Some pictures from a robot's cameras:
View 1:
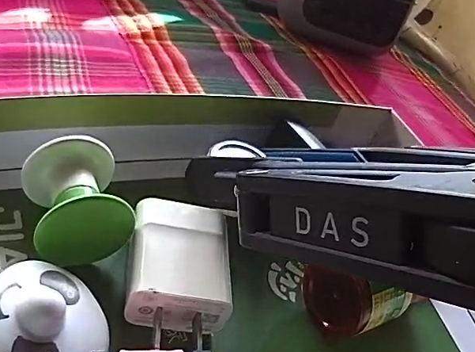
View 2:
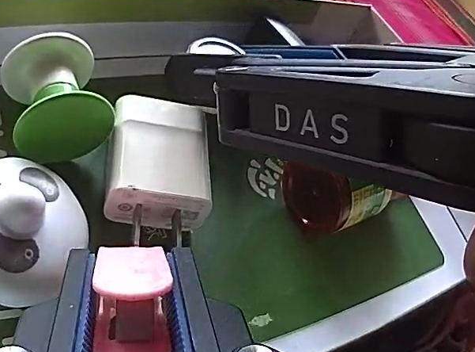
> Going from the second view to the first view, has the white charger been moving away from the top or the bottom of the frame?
The top.
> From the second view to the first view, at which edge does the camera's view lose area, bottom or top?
Bottom.
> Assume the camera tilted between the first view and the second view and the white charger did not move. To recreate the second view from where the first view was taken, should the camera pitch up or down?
Down.
